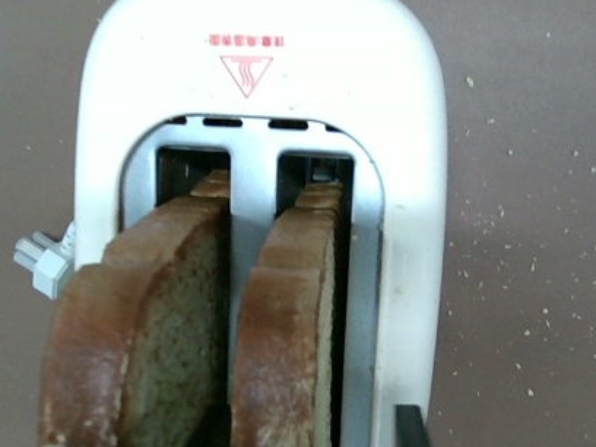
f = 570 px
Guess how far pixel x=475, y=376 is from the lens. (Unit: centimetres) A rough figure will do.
About 35 cm.

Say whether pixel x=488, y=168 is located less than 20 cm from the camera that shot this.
No.

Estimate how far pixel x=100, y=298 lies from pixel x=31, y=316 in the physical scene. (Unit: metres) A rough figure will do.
About 0.28 m.

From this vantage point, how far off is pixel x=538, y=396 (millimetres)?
About 348 mm.

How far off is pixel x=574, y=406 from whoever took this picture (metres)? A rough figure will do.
About 0.35 m.

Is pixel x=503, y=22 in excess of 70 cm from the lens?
No.

